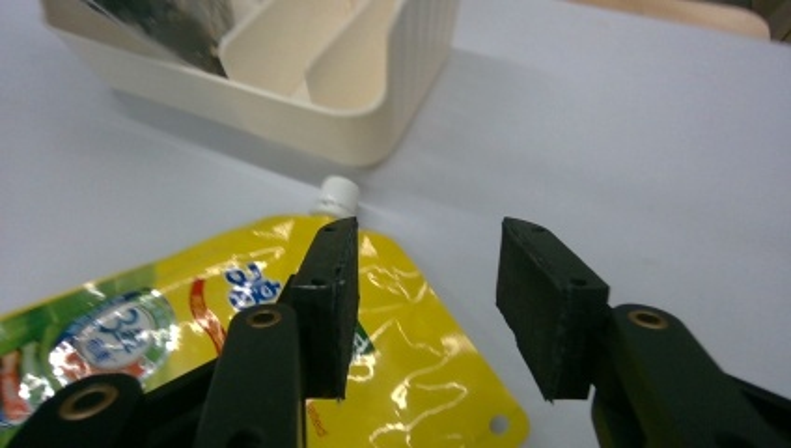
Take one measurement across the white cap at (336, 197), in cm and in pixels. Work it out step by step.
True size ~ 1.7 cm
Edge pixels: (321, 194), (356, 201)
Size in pixels = sqrt((356 - 321)**2 + (201 - 194)**2) = 36 px
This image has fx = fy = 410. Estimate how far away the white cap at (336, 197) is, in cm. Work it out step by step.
Depth = focal length * true size / size in pixels = 410 * 1.7 / 36 = 19.4 cm
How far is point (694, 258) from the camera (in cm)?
19.4
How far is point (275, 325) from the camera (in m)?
0.066
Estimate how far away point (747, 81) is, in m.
0.256
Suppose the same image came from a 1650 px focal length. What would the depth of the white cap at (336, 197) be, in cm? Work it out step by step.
Depth = focal length * true size / size in pixels = 1650 * 1.7 / 36 = 77.9 cm
